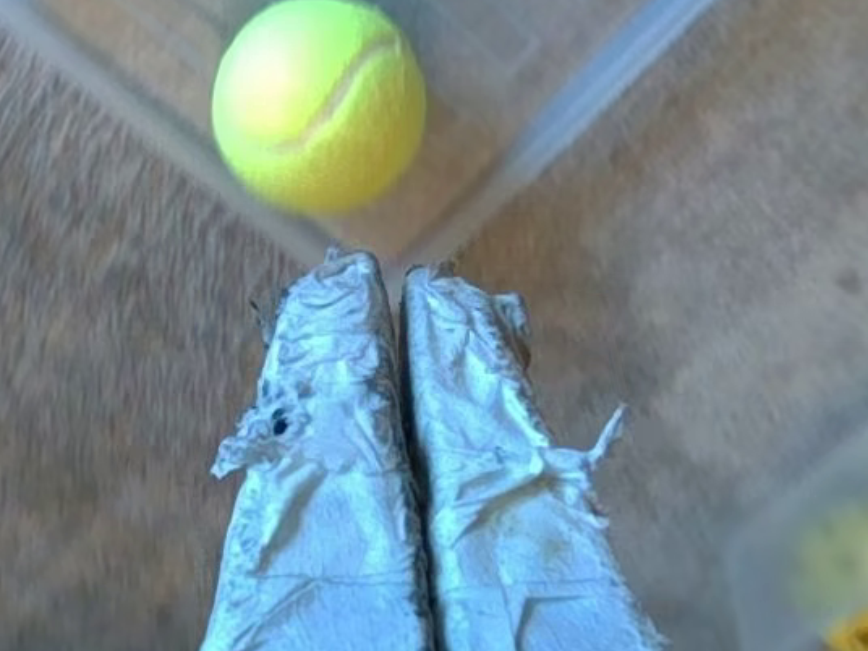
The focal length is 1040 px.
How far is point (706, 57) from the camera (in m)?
0.34
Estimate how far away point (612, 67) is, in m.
0.34
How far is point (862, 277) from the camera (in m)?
0.38
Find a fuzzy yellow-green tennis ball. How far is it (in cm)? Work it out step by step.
Location: (316, 89)
Endpoints: (212, 104), (425, 104)
Apparent span = 425 - 212 = 213 px
Real span ~ 6.3 cm
Depth = focal length * real span / apparent span = 1040 * 6.3 / 213 = 30.8 cm
